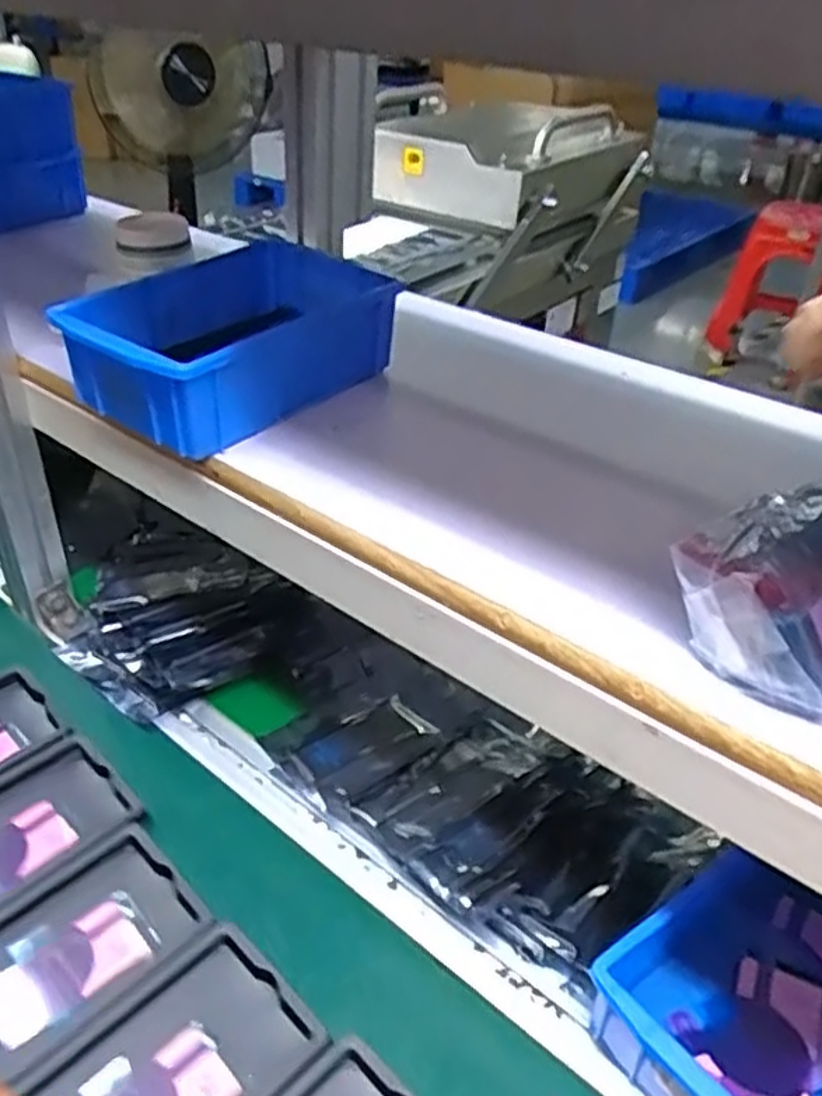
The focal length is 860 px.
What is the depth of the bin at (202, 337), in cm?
57.1
